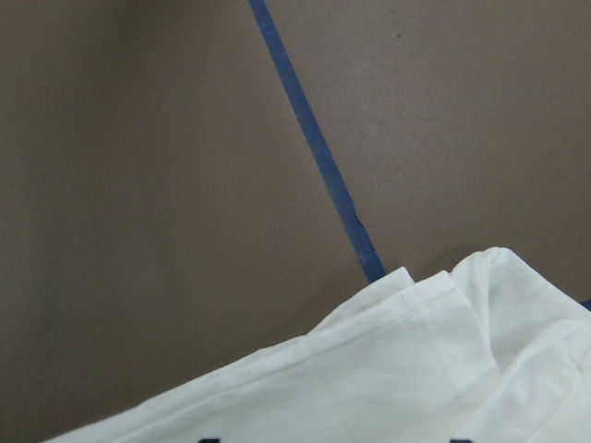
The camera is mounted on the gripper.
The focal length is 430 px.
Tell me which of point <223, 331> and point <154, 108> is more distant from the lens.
point <154, 108>
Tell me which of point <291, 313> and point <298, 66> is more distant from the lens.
point <298, 66>
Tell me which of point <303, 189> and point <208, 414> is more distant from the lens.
point <303, 189>
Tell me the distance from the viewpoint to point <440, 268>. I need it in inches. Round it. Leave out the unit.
9
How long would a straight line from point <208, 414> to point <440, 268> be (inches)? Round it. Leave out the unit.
5
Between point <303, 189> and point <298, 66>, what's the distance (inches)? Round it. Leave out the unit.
3
